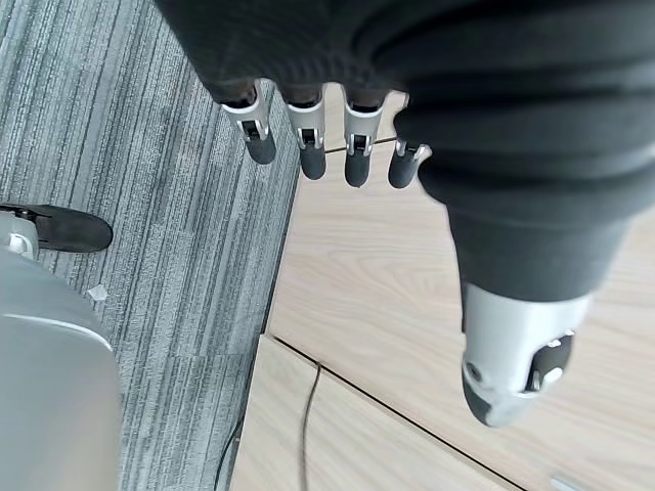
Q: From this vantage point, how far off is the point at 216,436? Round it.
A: 30 inches.
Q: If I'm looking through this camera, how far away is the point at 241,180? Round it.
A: 29 inches.
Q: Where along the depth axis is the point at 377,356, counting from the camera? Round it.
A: 20 inches.
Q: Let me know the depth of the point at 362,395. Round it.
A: 21 inches.
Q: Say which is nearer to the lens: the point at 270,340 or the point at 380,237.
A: The point at 380,237.
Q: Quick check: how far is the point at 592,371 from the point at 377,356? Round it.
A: 11 inches.
